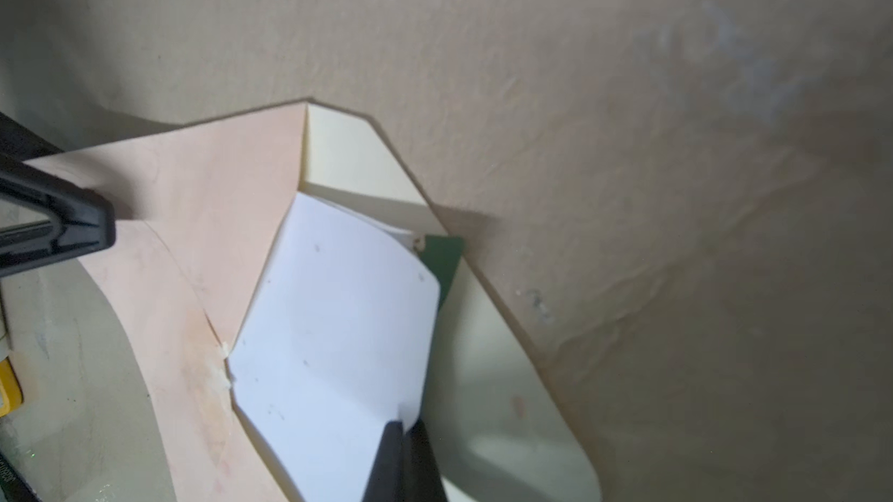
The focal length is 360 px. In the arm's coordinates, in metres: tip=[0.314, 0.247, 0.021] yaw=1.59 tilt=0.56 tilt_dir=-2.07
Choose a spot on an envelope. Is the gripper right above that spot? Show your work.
Envelope: pixel (200, 186)
Where the gripper would land: (407, 435)
Offset right in the picture ≈ -0.070 m
Offset up in the picture ≈ 0.060 m
Picture right, in the arm's axes = (cos(yaw), sin(yaw)) = (cos(1.59), sin(1.59)) = (-0.019, 1.000)
Picture up, in the arm's axes = (-sin(yaw), cos(yaw)) = (-1.000, -0.019)
Move = offset right · picture right + offset up · picture up = -0.070 · (-0.019, 1.000) + 0.060 · (-1.000, -0.019) = (-0.059, -0.071) m
New position = tip + move = (0.314, 0.247) + (-0.059, -0.071) = (0.255, 0.176) m
Length of the move = √((-0.059)² + (-0.071)²) = 0.092 m
Lined up (within 0.02 m)? 0.092 ≥ 0.02, so no
